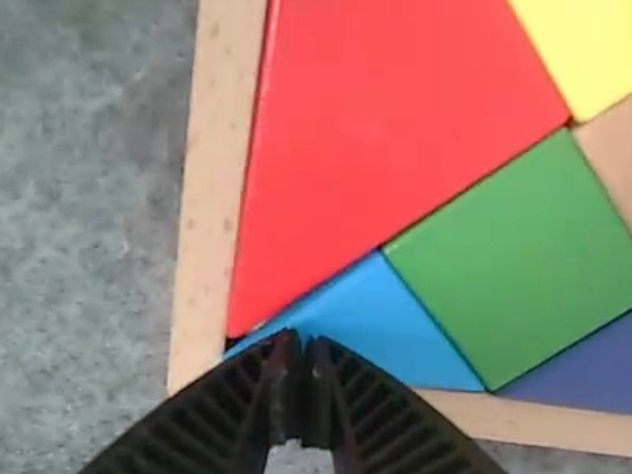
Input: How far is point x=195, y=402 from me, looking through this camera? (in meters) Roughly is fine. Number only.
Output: 0.11
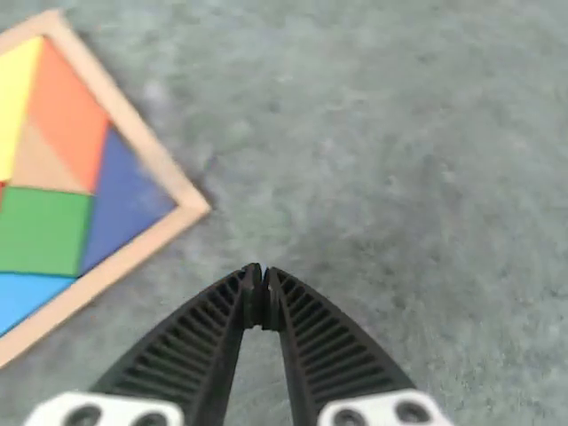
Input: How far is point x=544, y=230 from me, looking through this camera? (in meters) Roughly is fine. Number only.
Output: 0.21
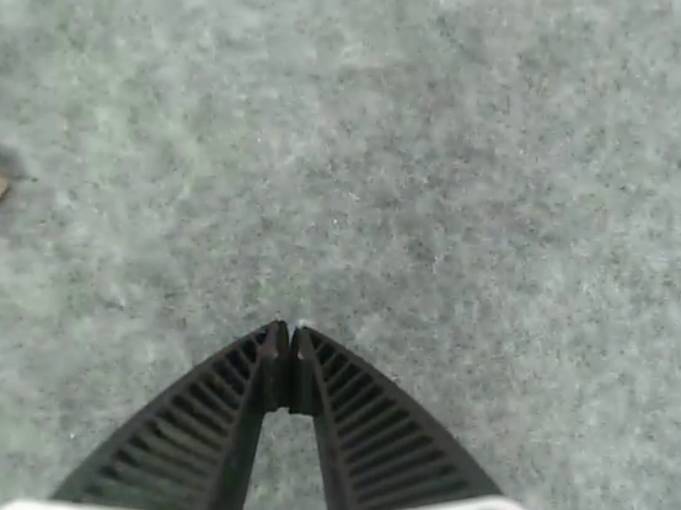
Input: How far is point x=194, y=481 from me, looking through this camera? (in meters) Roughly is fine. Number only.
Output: 0.08
